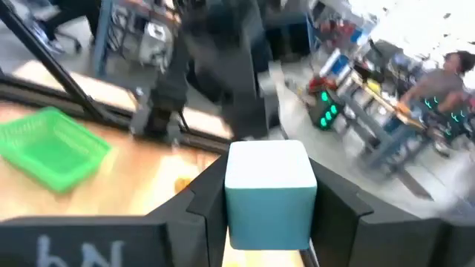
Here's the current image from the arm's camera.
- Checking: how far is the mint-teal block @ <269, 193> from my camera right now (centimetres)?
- about 7.9cm
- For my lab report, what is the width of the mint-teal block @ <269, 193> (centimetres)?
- about 3.0cm
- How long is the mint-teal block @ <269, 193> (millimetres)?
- about 42mm
